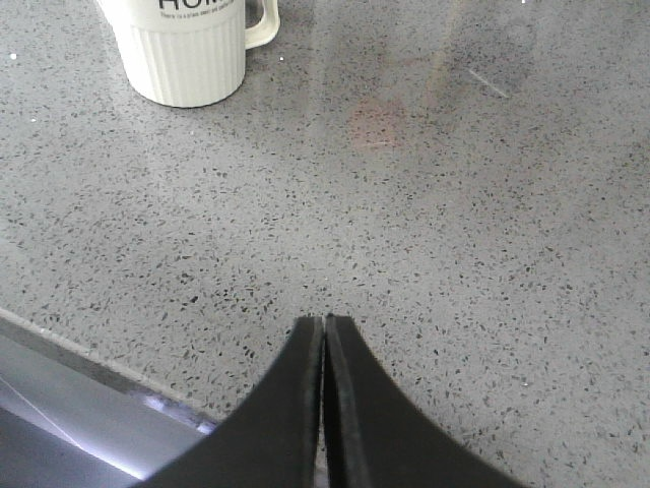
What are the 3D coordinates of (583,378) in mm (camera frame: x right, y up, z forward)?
(118, -66, 227)

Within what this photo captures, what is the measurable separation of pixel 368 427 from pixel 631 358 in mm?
218

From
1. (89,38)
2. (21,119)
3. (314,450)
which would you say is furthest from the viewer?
(89,38)

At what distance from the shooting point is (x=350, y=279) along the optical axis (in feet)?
0.808

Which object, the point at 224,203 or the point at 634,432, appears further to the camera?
the point at 224,203

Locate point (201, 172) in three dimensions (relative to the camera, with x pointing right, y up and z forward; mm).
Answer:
(-67, 33, 279)

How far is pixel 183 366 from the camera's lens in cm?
21.3

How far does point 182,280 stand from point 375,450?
0.616 feet

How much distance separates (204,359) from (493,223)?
16.9 centimetres

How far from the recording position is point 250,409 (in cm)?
7.5

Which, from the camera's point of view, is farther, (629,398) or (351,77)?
(351,77)

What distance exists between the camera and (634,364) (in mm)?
234

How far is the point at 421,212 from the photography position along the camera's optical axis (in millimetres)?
278

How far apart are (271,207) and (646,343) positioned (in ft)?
0.644

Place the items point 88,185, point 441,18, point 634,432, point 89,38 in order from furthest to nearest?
point 441,18, point 89,38, point 88,185, point 634,432

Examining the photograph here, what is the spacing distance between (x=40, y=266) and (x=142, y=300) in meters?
0.052

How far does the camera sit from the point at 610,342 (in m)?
0.240

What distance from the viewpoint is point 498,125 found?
331 mm

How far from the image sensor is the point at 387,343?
0.227 m

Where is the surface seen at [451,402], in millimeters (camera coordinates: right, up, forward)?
(55, -72, 214)

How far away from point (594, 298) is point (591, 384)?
0.048 metres

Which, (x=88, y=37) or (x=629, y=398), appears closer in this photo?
(x=629, y=398)

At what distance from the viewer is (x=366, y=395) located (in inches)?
3.13
